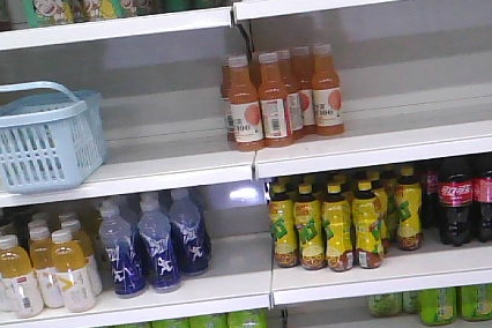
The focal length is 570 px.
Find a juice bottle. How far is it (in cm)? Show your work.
Position in the image: (325, 80)
Endpoints: (322, 44), (331, 135)
Span in pixels = sqrt((331 - 322)^2 + (135 - 44)^2) = 91 px
Actual span: about 17.6 cm
Distance = focal length * actual span / span in pixels = 570 * 17.6 / 91 = 110.2 cm
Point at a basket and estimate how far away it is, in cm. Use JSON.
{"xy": [45, 143], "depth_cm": 109.6}
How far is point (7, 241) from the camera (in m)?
1.133
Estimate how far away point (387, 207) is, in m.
1.377
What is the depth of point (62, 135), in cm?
109.8
